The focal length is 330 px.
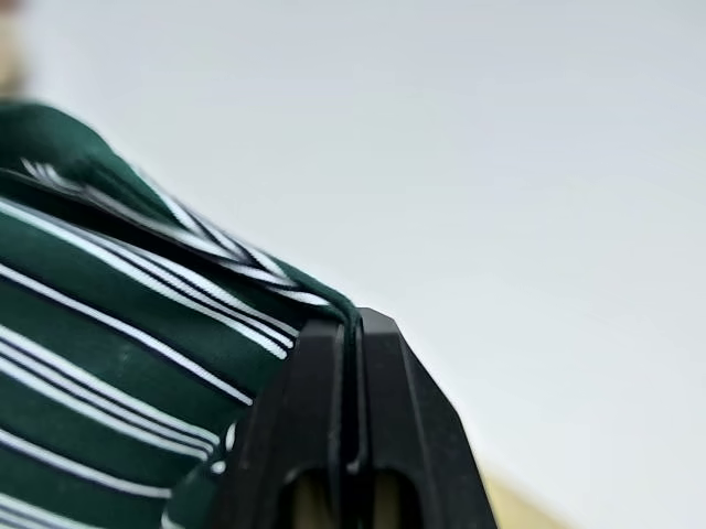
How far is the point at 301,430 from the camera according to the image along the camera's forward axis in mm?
77

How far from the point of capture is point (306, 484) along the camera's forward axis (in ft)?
0.224

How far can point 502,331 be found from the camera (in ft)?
1.496

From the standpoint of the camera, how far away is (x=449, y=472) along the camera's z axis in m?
0.068

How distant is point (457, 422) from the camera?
75mm

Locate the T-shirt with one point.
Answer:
(122,332)

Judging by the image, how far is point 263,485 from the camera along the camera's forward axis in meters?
0.067
